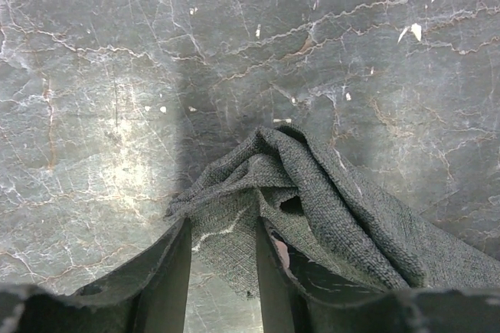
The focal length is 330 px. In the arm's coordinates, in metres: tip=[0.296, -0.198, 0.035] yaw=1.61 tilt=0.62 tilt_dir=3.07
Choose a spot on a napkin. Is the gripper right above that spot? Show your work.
Napkin: at (325, 207)
Going straight down, the gripper lands at: (220, 218)
Offset right in the picture ≈ 0.042 m
Offset up in the picture ≈ 0.012 m
Picture right, in the arm's axes = (cos(yaw), sin(yaw)) = (cos(1.61), sin(1.61)) = (-0.039, 0.999)
Picture up, in the arm's axes = (-sin(yaw), cos(yaw)) = (-0.999, -0.039)
Move = offset right · picture right + offset up · picture up = 0.042 · (-0.039, 0.999) + 0.012 · (-0.999, -0.039) = (-0.014, 0.041) m
New position = tip + move = (0.296, -0.198) + (-0.014, 0.041) = (0.282, -0.157) m
Length of the move = √((-0.014)² + 0.041²) = 0.043 m
Lined up (within 0.02 m)? 0.043 ≥ 0.02, so no
